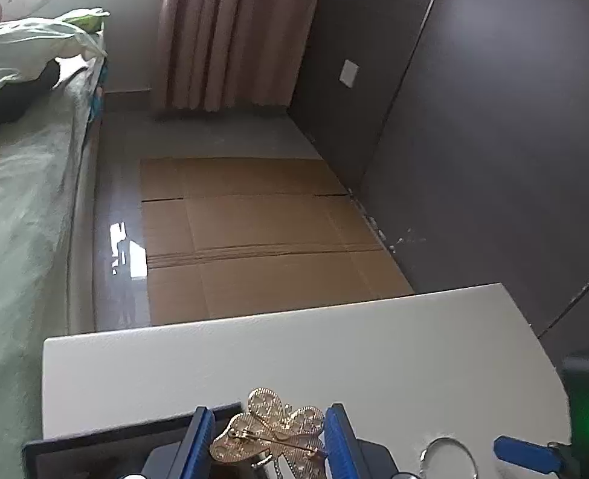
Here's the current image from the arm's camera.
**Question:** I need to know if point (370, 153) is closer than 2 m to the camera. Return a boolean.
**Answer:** true

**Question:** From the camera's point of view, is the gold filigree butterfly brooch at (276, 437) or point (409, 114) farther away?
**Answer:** point (409, 114)

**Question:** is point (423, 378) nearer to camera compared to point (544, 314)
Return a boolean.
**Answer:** true

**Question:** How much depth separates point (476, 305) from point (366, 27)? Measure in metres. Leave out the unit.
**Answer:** 0.76

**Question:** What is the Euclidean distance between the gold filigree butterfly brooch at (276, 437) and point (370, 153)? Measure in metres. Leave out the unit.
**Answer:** 1.14

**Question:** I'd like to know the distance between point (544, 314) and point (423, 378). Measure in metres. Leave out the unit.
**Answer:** 0.55

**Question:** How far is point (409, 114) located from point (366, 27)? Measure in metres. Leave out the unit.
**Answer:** 0.39

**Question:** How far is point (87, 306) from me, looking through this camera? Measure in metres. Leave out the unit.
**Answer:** 0.54

